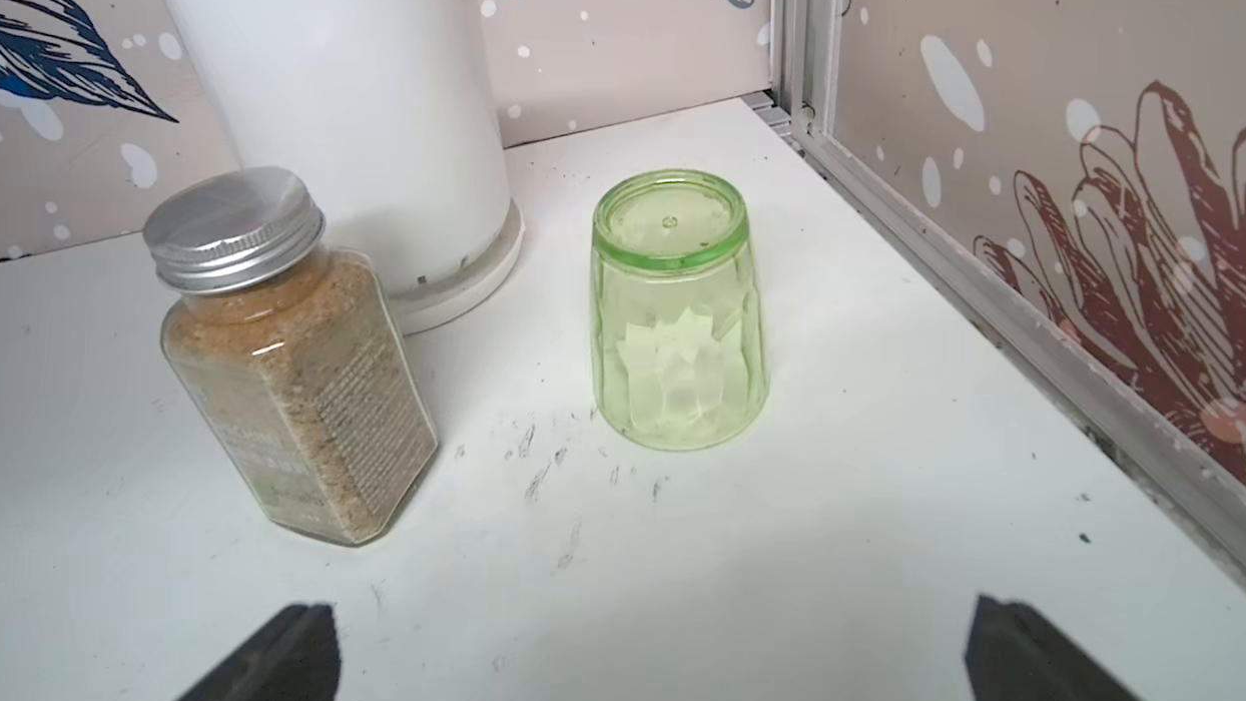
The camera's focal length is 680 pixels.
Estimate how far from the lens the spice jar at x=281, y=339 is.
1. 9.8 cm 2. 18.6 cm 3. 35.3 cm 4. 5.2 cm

2. 18.6 cm

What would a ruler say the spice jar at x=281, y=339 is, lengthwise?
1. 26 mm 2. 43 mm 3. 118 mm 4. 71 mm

3. 118 mm

